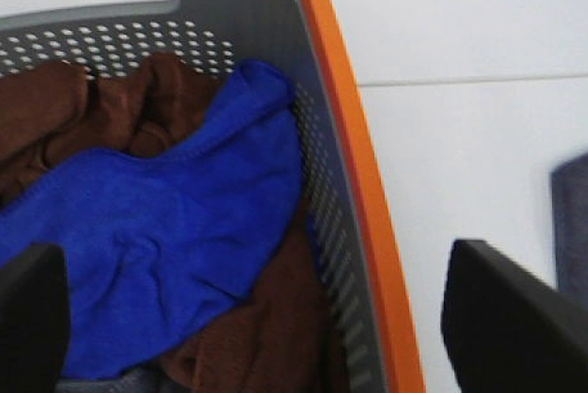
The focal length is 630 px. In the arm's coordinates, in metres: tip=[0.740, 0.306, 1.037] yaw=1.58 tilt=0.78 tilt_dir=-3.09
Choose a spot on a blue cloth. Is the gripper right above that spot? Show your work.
Blue cloth: at (169, 237)
Where the gripper would land: (262, 359)
Gap right in the image ≈ -0.054 m
Gap up in the image ≈ 0.067 m
Image right, in the arm's axes = (cos(yaw), sin(yaw)) = (cos(1.58), sin(1.58)) = (-0.009, 1.000)
Image up, in the arm's axes = (-sin(yaw), cos(yaw)) = (-1.000, -0.009)
Move = gap right · image right + gap up · image up = -0.054 · (-0.009, 1.000) + 0.067 · (-1.000, -0.009) = (-0.067, -0.055) m
New position = tip + move = (0.740, 0.306) + (-0.067, -0.055) = (0.673, 0.251) m
Distance to move = √((-0.067)² + (-0.055)²) = 0.087 m
Lined up (within 0.02 m)? 0.087 ≥ 0.02, so no
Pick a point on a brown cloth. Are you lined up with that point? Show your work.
Brown cloth: at (12, 128)
Where the gripper would land: (262, 359)
Gap right in the image ≈ -0.152 m
Gap up in the image ≈ 0.130 m
Image right, in the arm's axes = (cos(yaw), sin(yaw)) = (cos(1.58), sin(1.58)) = (-0.009, 1.000)
Image up, in the arm's axes = (-sin(yaw), cos(yaw)) = (-1.000, -0.009)
Move = gap right · image right + gap up · image up = -0.152 · (-0.009, 1.000) + 0.130 · (-1.000, -0.009) = (-0.129, -0.153) m
New position = tip + move = (0.740, 0.306) + (-0.129, -0.153) = (0.611, 0.153) m
Distance to move = √((-0.129)² + (-0.153)²) = 0.200 m
Lined up (within 0.02 m)? 0.200 ≥ 0.02, so no
